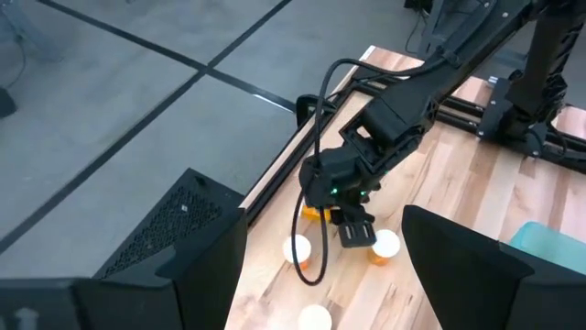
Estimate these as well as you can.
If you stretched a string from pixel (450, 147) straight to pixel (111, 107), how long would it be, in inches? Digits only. 83.5
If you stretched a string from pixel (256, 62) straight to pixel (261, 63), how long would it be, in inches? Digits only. 1.5
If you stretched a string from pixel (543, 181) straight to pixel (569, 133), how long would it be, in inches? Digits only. 6.0
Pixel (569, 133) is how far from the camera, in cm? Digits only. 64.3
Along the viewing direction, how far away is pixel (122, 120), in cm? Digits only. 192.7
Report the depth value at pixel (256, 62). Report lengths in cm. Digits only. 219.2
